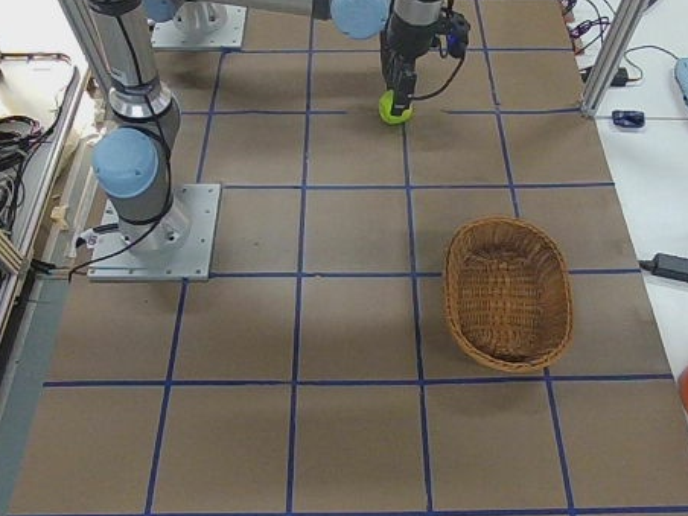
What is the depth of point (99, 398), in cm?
105.2
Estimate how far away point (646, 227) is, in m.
1.335
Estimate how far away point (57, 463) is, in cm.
99.2
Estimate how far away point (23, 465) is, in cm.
98.5
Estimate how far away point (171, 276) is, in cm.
117.7
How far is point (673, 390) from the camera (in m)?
1.049
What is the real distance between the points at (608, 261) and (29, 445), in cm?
118.7
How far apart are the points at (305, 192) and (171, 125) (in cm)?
32.4
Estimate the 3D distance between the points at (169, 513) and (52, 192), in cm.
171.9
